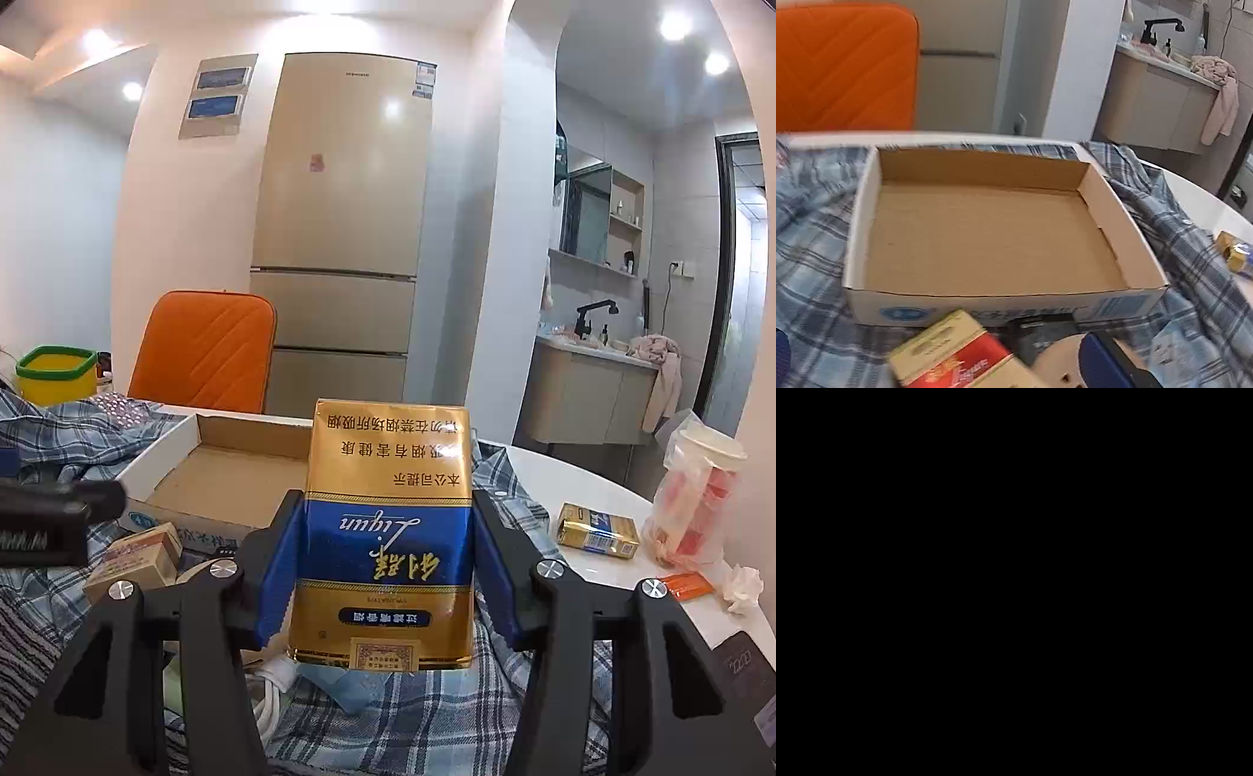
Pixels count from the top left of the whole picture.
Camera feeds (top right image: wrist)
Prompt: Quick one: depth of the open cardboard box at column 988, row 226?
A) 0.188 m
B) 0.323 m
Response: B

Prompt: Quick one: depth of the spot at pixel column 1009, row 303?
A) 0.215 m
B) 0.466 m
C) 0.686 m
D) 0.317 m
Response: A

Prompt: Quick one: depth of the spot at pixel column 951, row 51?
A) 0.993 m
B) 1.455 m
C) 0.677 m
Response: A

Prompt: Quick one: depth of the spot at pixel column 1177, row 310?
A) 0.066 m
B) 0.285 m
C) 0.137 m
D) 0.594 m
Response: B

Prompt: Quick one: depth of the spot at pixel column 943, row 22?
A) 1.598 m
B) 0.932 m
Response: B

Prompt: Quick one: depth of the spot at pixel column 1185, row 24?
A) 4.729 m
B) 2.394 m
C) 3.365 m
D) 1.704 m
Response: D

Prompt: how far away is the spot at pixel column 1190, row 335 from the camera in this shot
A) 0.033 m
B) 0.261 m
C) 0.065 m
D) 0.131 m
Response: B

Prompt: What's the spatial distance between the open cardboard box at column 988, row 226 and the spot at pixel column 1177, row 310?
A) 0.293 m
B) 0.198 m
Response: B

